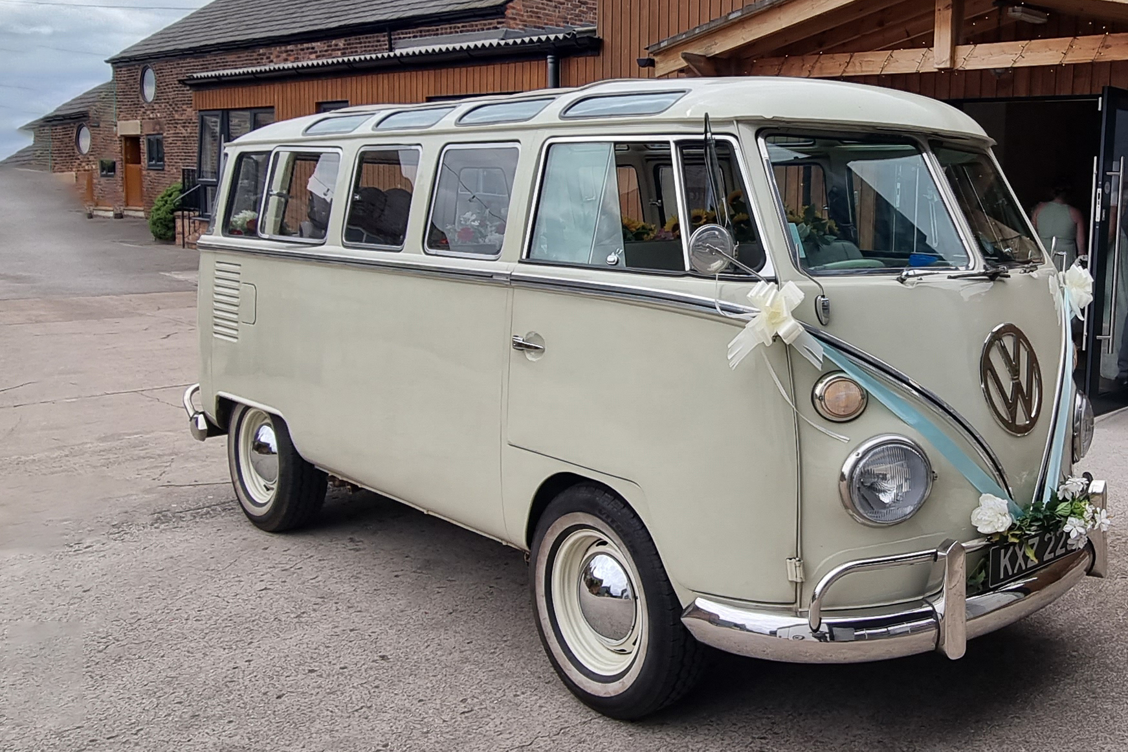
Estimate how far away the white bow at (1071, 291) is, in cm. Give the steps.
Edges: (1077, 263), (1077, 318)
Physical span ≈ 22.2 cm
Span in the image = 318 - 263 = 55 px
Focal length ≈ 1140 px
Depth = focal length × physical span / span in the image = 1140 × 22.2 / 55 = 460.1 cm
